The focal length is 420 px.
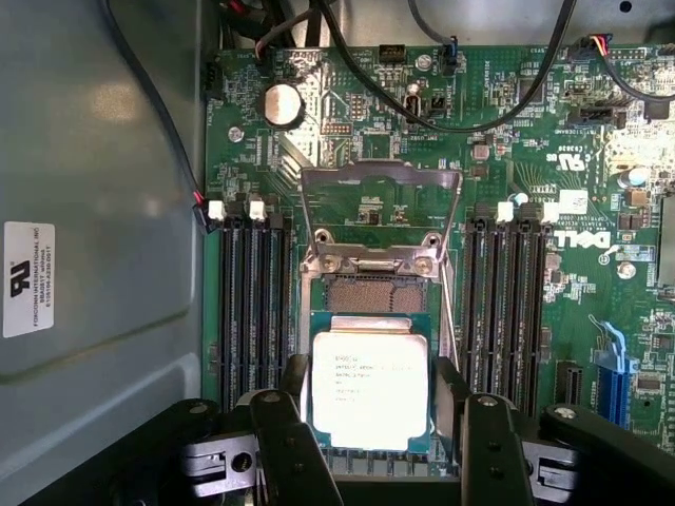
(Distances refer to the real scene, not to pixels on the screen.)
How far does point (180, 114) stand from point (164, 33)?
0.034 m

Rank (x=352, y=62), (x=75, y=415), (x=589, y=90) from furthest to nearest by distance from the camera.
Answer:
(x=589, y=90) → (x=352, y=62) → (x=75, y=415)

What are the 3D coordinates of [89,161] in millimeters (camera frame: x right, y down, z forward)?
(-81, -31, 134)

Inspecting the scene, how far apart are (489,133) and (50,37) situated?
0.178 metres

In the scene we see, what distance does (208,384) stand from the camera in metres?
0.221

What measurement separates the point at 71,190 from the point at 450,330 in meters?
0.169

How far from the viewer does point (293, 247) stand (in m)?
0.214

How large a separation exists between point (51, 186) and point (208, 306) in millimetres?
112

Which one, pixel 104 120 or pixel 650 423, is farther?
pixel 650 423

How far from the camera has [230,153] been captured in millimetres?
216

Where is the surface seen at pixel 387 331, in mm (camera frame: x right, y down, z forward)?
(18, 26, 145)

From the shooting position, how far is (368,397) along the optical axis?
14.0cm

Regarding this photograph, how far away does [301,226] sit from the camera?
0.214 meters

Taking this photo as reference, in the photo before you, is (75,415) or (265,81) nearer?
(75,415)

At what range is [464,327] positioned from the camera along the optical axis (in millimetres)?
206

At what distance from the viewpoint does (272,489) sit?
7.0cm

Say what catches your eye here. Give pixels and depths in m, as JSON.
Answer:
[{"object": "open socket", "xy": [370, 295], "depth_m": 0.207}, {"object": "cpu", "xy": [370, 382], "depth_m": 0.140}, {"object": "green motherboard", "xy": [548, 137], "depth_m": 0.200}]

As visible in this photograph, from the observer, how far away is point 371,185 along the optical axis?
0.687ft
